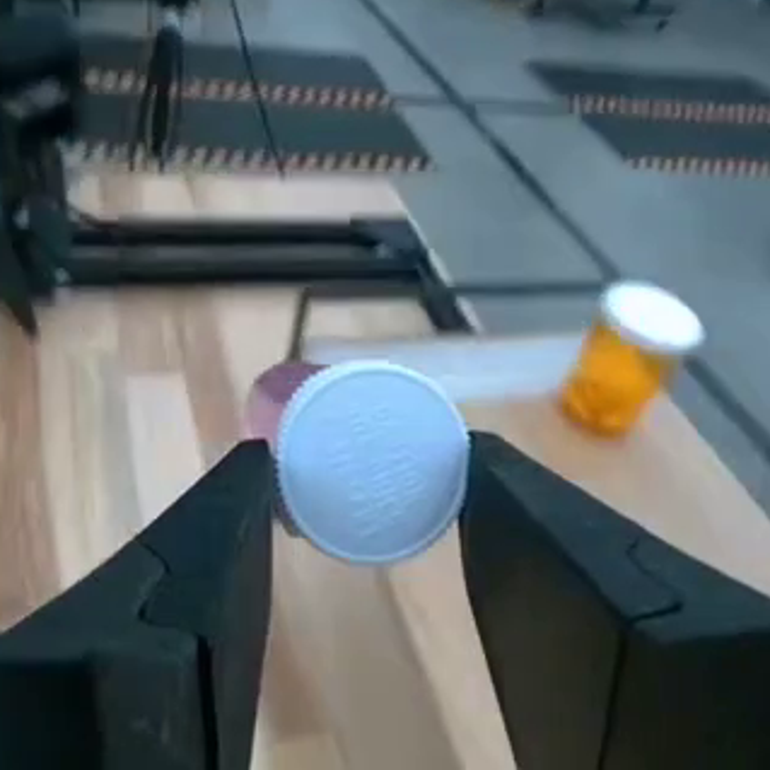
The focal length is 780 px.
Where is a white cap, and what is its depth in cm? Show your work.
Location: (372, 430)
Opposite edges: (372, 363), (372, 563)
Size in the image = 563 - 363 = 200 px
True size ≈ 2.6 cm
Depth = focal length · true size / size in the image = 780 · 2.6 / 200 = 10.1 cm
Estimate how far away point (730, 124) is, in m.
3.46
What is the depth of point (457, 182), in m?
2.69
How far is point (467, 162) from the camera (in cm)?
280.9
